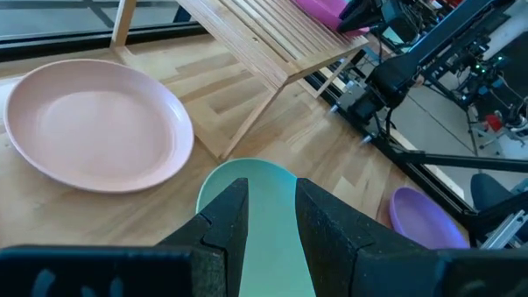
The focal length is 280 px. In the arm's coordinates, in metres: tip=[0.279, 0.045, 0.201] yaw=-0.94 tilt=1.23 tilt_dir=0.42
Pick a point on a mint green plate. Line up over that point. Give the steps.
Mint green plate: at (276, 275)
Going straight down, the gripper lands: below the image
Offset right in the image ≈ 0.141 m
Offset up in the image ≈ 0.069 m
Image right, in the arm's axes = (cos(yaw), sin(yaw)) = (cos(-0.94), sin(-0.94)) = (0.590, -0.808)
Image up, in the arm's axes = (-sin(yaw), cos(yaw)) = (0.808, 0.590)
Move = offset right * image right + offset up * image up = 0.141 * (0.590, -0.808) + 0.069 * (0.808, 0.590) = (0.139, -0.073) m
Target = tip + move = (0.279, 0.045) + (0.139, -0.073) = (0.418, -0.028) m
Length of the move = sqrt(0.139^2 + (-0.073)^2) = 0.157 m
Lined up already (within 0.02 m)? 0.157 >= 0.02, so no
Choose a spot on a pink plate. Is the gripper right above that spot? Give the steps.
Pink plate: at (99, 123)
Going straight down, the gripper lands: below the image
Offset right in the image ≈ -0.106 m
Offset up in the image ≈ 0.200 m
Image right, in the arm's axes = (cos(yaw), sin(yaw)) = (cos(-0.94), sin(-0.94)) = (0.590, -0.808)
Image up, in the arm's axes = (-sin(yaw), cos(yaw)) = (0.808, 0.590)
Move = offset right * image right + offset up * image up = -0.106 * (0.590, -0.808) + 0.200 * (0.808, 0.590) = (0.099, 0.204) m
Target = tip + move = (0.279, 0.045) + (0.099, 0.204) = (0.378, 0.249) m
Length of the move = sqrt(0.099^2 + 0.204^2) = 0.227 m
Lined up (within 0.02 m)? 0.227 >= 0.02, so no
